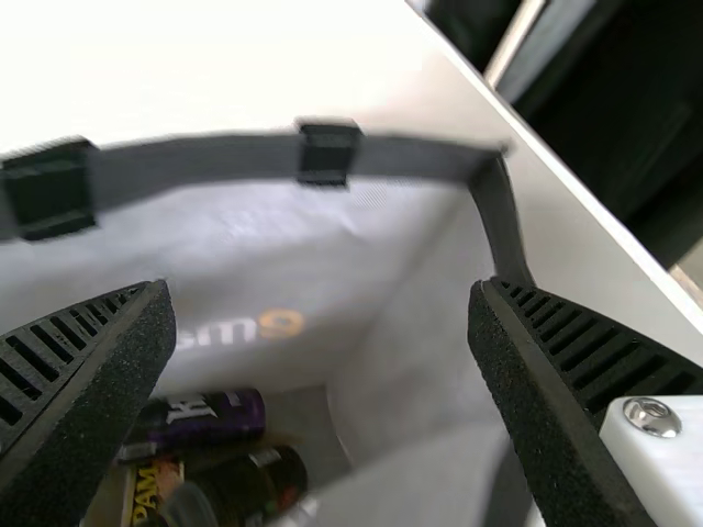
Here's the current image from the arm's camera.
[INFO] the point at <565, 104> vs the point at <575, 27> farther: The point at <565, 104>.
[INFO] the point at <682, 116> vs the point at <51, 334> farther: The point at <682, 116>.
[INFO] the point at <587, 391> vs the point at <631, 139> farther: The point at <631, 139>.
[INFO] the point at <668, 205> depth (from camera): 63 centimetres.
